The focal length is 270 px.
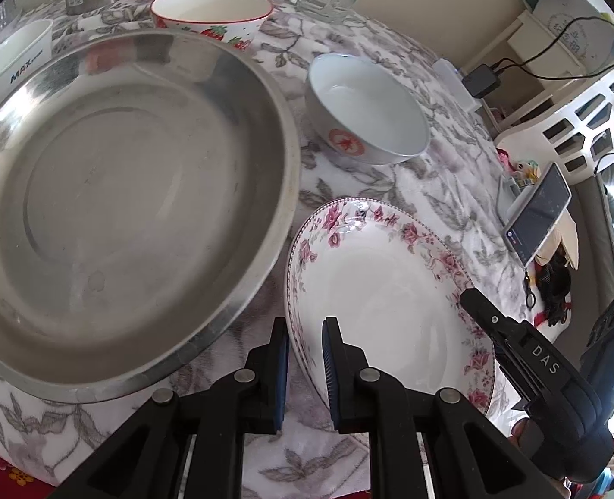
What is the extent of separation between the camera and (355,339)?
6.61 inches

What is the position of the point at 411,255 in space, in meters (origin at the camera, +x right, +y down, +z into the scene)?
(0.085, 0.005, 0.204)

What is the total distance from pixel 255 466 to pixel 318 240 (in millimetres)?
156

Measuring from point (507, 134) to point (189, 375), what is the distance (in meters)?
0.577

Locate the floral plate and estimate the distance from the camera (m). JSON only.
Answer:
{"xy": [380, 288], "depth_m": 0.189}

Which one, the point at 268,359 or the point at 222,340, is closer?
the point at 268,359

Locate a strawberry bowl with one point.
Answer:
(213, 8)

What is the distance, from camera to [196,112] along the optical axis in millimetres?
146

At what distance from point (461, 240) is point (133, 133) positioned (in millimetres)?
308

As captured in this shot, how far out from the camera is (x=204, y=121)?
146 mm

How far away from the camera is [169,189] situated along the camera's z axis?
13.2cm

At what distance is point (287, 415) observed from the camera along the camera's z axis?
0.474 feet

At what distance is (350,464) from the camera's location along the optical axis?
146 millimetres

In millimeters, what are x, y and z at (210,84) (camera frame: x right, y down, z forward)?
(-64, -111, 144)

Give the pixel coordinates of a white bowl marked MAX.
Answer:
(10, 56)

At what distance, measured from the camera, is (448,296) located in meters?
0.200

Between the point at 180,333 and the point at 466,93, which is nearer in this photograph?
the point at 180,333

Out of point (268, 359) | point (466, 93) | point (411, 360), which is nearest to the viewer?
point (268, 359)

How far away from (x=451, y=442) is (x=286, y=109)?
0.528 ft

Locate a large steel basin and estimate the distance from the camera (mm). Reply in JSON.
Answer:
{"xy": [122, 202], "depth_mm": 119}

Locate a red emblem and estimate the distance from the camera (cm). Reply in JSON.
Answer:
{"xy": [346, 142], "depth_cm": 16.8}

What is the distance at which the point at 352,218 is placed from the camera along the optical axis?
18.2 centimetres
